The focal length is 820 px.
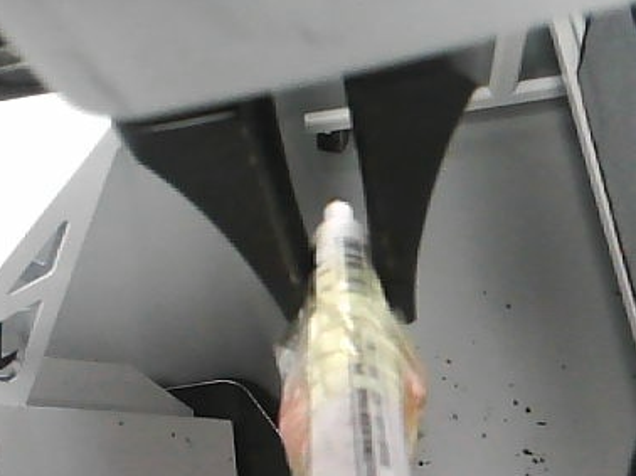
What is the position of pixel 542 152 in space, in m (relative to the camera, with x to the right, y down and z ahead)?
(0.325, -0.123, 1.198)

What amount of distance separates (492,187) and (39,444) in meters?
0.797

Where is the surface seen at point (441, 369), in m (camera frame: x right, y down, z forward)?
(0.166, 0.176, 1.097)

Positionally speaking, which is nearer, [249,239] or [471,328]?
[249,239]

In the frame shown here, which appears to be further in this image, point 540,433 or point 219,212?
point 540,433

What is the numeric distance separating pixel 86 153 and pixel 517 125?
885 millimetres

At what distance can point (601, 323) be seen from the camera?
1.089m

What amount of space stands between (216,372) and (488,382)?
37.0 centimetres

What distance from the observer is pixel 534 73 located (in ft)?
3.801

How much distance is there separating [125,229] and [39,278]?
0.762 metres

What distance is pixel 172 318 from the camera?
1.174 metres

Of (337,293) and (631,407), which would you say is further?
(631,407)

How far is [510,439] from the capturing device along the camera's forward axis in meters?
1.045

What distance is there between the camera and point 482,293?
1.130 metres

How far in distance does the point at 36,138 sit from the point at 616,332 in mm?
849

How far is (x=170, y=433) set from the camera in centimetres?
75.5

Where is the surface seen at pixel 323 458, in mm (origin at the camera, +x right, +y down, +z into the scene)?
(1, 30, 110)

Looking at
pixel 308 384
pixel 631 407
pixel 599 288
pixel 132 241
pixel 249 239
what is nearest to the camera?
pixel 308 384

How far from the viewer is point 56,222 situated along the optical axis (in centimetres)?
44.9

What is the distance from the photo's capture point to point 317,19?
5.1 centimetres

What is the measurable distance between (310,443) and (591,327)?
104.0 centimetres

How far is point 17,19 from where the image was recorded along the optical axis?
0.049m

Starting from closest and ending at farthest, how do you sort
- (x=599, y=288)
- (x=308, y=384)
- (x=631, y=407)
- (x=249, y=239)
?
(x=308, y=384)
(x=249, y=239)
(x=631, y=407)
(x=599, y=288)
